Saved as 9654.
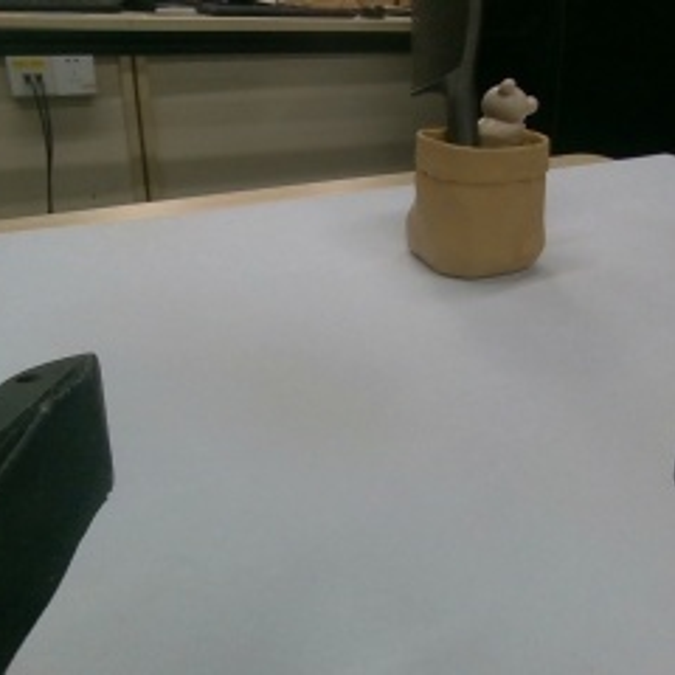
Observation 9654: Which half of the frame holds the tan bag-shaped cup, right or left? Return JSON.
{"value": "right"}
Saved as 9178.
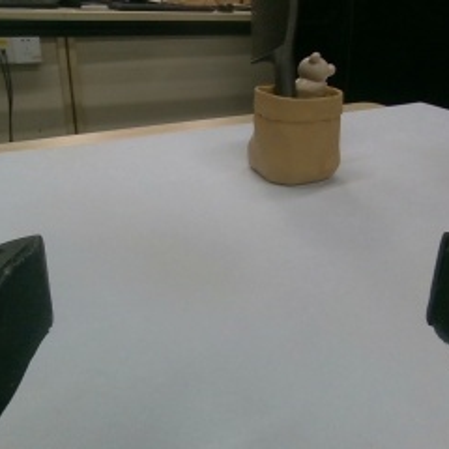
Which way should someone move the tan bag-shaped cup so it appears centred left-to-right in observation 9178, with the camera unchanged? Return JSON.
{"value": "left"}
